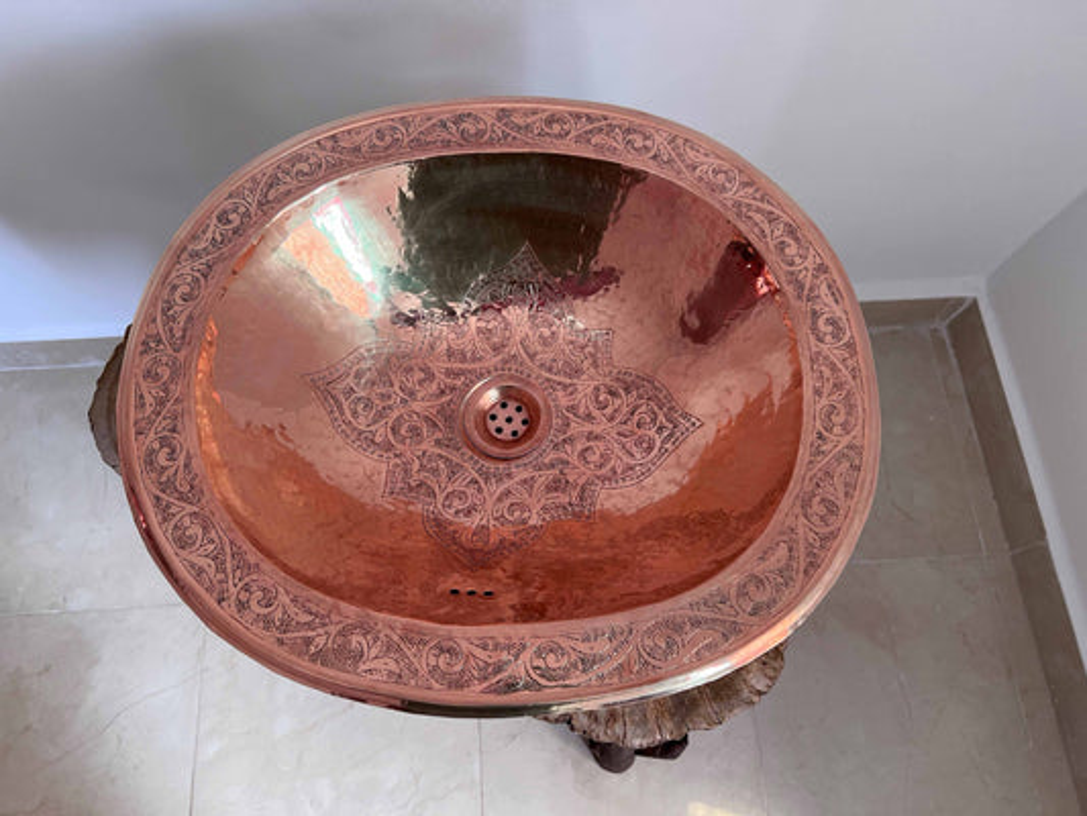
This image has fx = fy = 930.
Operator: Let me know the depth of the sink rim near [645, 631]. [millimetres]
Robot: ~502 millimeters
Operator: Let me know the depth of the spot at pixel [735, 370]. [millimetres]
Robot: ~613 millimeters
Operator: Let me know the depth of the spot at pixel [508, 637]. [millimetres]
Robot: ~500 millimeters
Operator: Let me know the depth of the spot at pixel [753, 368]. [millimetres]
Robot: ~601 millimeters
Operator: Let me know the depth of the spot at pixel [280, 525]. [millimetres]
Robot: ~559 millimeters
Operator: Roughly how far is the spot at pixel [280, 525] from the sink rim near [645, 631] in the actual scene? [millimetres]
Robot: ~226 millimeters
